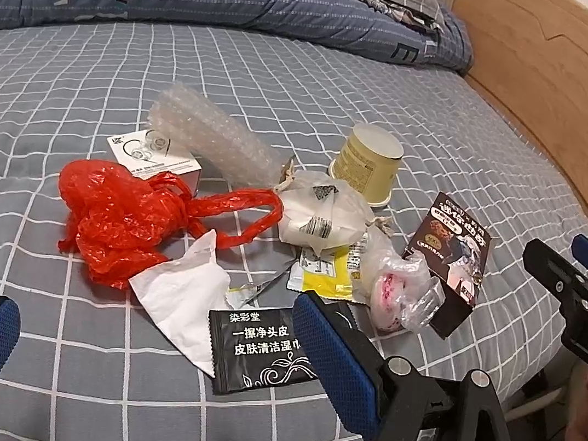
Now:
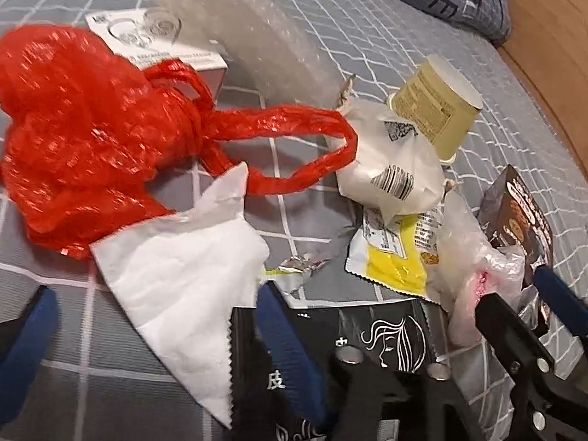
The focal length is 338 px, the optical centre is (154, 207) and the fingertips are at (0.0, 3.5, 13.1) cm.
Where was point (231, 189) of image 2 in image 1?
[204, 245]
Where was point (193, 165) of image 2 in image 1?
[184, 233]
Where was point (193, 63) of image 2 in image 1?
[178, 170]
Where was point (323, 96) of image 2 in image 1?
[268, 177]
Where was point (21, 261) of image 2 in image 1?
[84, 295]
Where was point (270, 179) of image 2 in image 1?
[230, 237]
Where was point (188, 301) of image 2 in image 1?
[183, 308]
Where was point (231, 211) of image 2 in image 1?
[205, 257]
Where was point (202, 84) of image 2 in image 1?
[184, 185]
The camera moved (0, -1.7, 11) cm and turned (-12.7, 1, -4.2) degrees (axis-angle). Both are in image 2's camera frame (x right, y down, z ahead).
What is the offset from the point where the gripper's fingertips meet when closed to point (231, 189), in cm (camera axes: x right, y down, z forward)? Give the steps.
In image 1: (204, 245)
Lens distortion: small
Corrected for the turn = (204, 245) rotated by (12.7, -1, 4.2) degrees = (198, 173)
Shift in x = 198 - 231 = -33 px
Pixels from centre = 198 - 154 = 44 px
Depth = (focal length * move right - pixels from centre * move ahead) / shift = (338 * 0 - 44 * 11) / (-33) = (0 - 484) / (-33) = -484 / (-33) = 14.7 cm
Right of the camera = (x - centre x) * depth / focal length = (231 - 154) * 14.7 / 338 = 3.3 cm
Down from the camera = (y - centre y) * depth / focal length = (189 - 207) * 14.7 / 338 = -0.8 cm
Offset = (right, down, depth) - fingertips = (3.3, -0.8, 14.7) - (0.0, 3.5, 13.1) = (3.3, -4.3, 1.6) cm
Between the fingers? no
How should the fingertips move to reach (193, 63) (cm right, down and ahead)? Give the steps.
In image 1: (178, 170)
Lens distortion: too large to triangulate
Estimated depth ~ 17.6 cm
Right of the camera ~ 2.2 cm
Down from the camera ~ -8.1 cm
Offset = (right, down, depth) - fingertips = (2.2, -8.1, 17.6) - (0.0, 3.5, 13.1) = (2.2, -11.6, 4.5) cm
Between the fingers? no
